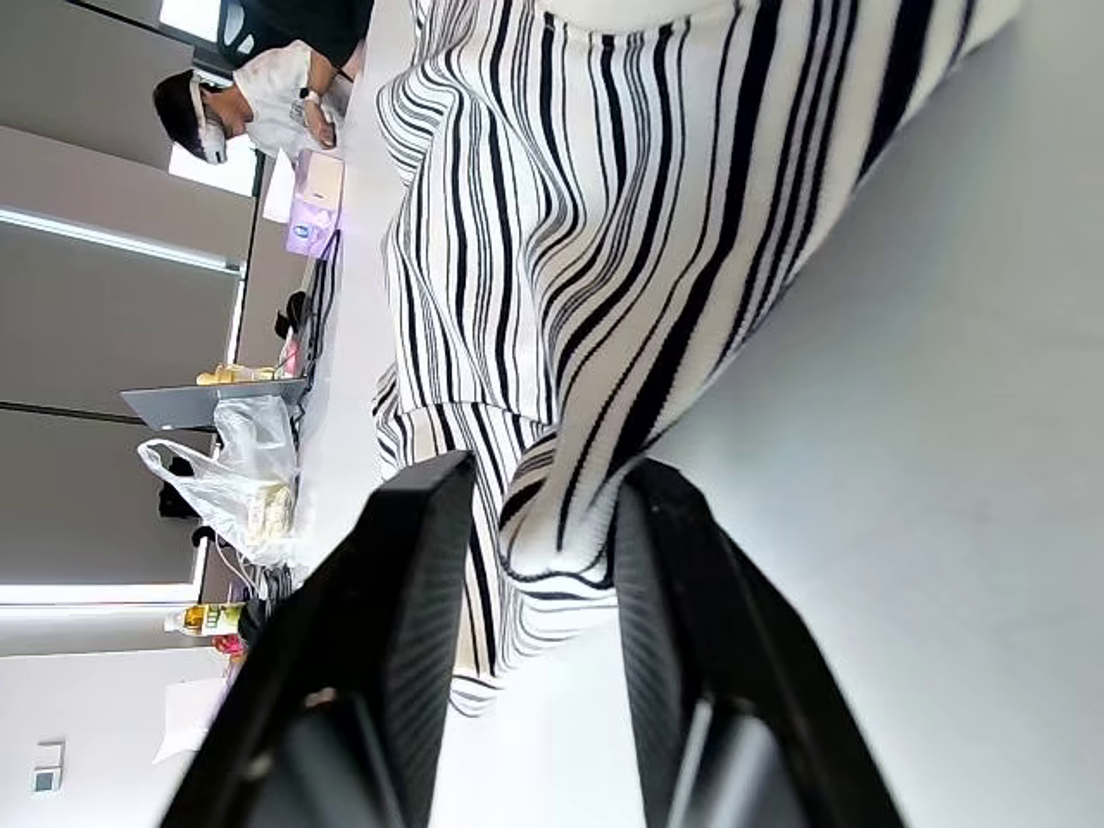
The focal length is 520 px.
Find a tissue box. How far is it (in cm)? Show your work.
Position in the image: (319, 173)
Endpoints: (308, 256), (321, 155)
Apparent size = sqrt((321 - 308)^2 + (256 - 155)^2) = 102 px
Real size: about 14.9 cm
Depth = focal length * real size / apparent size = 520 * 14.9 / 102 = 76.0 cm
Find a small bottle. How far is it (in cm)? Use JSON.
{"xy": [204, 620], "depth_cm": 96.5}
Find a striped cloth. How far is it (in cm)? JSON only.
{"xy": [618, 199], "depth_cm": 13.2}
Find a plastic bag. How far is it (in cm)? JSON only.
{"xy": [238, 490], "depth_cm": 81.5}
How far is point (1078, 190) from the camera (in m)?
0.07
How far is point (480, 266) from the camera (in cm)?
19.6
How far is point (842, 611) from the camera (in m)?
0.09
